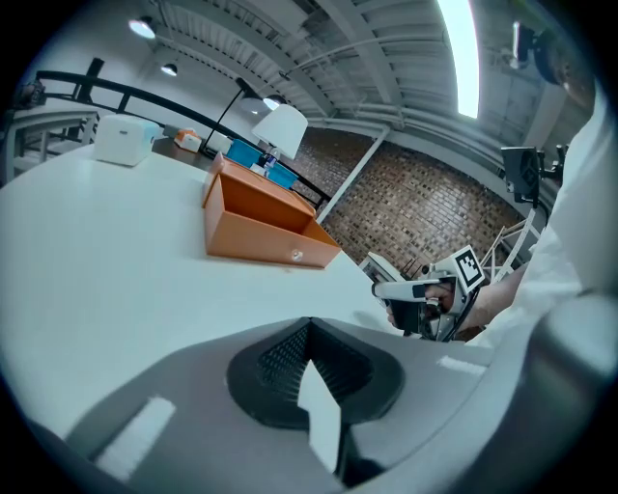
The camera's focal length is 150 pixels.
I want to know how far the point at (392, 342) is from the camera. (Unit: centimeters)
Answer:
Its depth is about 6 cm.
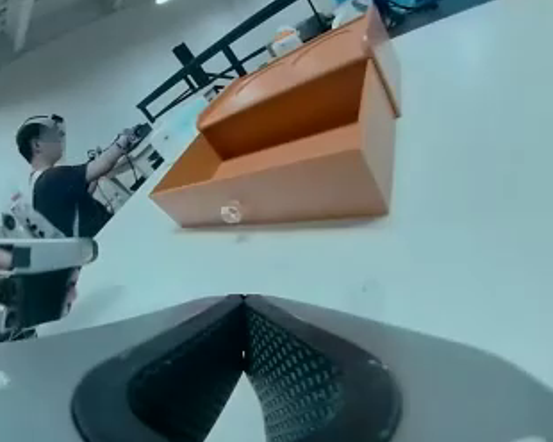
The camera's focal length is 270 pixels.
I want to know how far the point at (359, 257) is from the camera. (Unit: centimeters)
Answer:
Its depth is about 16 cm.
